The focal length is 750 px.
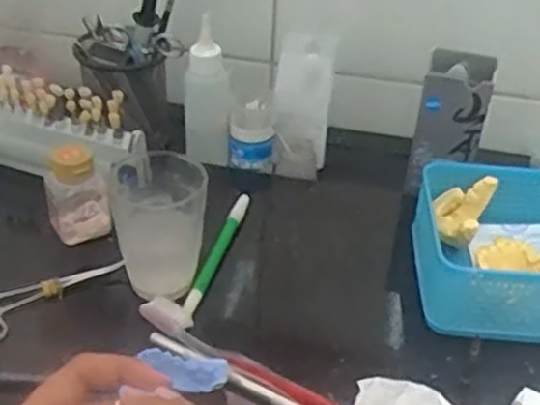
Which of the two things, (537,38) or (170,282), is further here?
(537,38)

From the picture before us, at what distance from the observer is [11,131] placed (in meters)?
0.666

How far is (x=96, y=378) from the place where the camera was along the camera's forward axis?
34.3cm

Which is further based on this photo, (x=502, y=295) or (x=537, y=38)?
(x=537, y=38)

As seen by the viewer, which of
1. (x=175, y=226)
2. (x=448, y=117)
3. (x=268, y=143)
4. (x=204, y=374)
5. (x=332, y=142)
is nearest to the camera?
(x=204, y=374)

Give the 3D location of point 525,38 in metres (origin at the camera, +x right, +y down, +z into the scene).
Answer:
(0.252, -0.162, 0.740)

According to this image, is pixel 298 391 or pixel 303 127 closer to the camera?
pixel 298 391

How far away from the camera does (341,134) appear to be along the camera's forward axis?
773 millimetres

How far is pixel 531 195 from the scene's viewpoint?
2.010 ft

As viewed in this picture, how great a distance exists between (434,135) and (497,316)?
178 mm

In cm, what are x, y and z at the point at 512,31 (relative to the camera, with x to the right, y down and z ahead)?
(23.9, -16.8, 73.8)

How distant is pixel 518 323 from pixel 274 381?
17.8 cm

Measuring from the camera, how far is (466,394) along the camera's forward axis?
1.604 ft

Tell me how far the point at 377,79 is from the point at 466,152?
0.146m

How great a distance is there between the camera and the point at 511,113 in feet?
2.425

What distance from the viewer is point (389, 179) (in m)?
0.703

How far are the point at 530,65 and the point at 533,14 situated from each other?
0.166 ft

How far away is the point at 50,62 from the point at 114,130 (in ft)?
0.910

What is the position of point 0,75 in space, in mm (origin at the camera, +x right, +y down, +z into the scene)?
(-228, -107, 637)

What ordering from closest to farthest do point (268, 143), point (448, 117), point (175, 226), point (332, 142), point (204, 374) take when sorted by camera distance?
point (204, 374) < point (175, 226) < point (448, 117) < point (268, 143) < point (332, 142)

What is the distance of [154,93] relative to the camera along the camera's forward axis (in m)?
0.788

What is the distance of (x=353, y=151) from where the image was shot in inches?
30.01

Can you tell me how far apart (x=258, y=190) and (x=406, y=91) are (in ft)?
0.601
